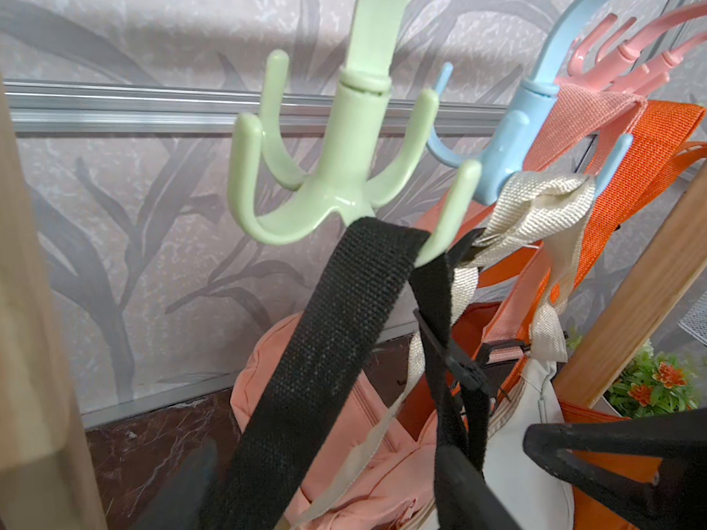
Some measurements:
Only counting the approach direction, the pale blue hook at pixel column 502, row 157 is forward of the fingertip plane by 10.4 cm.
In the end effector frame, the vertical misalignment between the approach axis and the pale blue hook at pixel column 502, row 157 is 4.0 cm up.
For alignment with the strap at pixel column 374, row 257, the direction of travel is right.
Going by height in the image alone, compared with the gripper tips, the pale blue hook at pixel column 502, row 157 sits higher.
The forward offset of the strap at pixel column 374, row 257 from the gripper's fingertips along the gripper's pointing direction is 4.0 cm.
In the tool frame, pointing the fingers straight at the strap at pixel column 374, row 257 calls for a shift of 1.4 cm right and 3.1 cm up.
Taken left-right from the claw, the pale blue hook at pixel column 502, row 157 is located 7.4 cm right.
